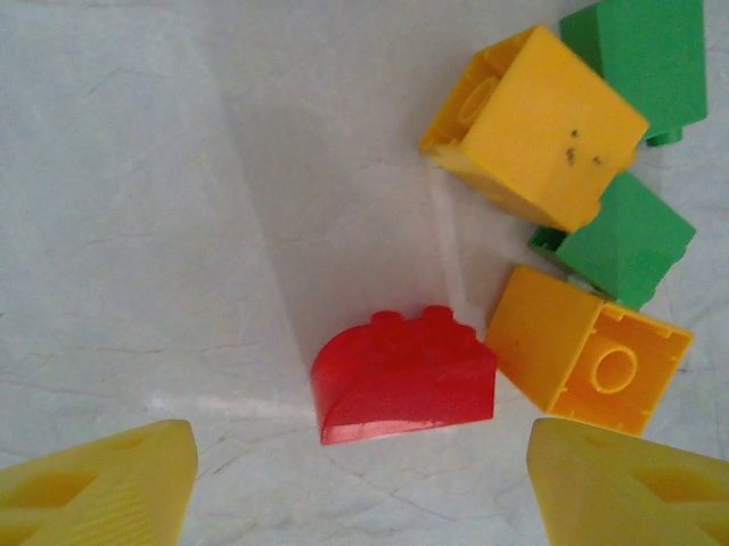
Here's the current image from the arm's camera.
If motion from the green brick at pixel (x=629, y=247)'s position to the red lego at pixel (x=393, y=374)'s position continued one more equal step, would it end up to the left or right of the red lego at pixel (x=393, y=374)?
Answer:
Left.
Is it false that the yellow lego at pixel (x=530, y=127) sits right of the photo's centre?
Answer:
No.
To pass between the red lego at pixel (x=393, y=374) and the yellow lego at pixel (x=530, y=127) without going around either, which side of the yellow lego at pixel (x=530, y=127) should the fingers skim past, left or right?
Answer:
Left.
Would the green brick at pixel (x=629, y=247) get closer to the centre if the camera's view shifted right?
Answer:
Yes.
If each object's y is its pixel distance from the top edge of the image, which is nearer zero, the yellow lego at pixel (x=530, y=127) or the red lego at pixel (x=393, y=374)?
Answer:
The yellow lego.
